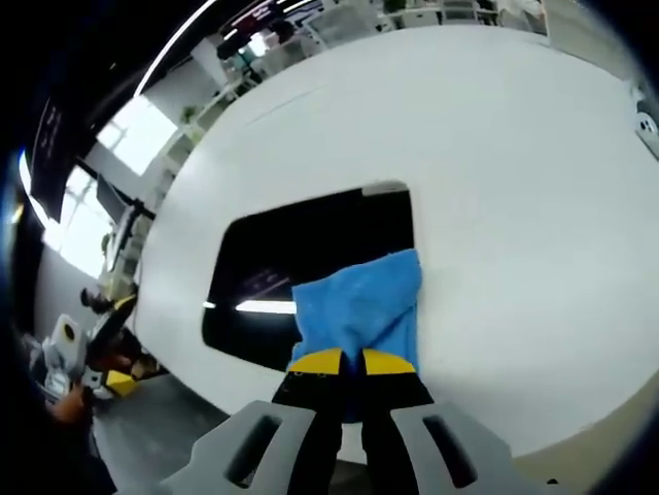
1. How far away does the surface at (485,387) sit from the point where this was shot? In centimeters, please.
around 9.1 cm
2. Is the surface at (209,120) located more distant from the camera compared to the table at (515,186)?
yes
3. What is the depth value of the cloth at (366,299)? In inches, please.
around 4.4 in
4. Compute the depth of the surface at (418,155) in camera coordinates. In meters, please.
around 0.185 m
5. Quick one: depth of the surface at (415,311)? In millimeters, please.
around 122 mm
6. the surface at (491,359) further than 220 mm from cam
no
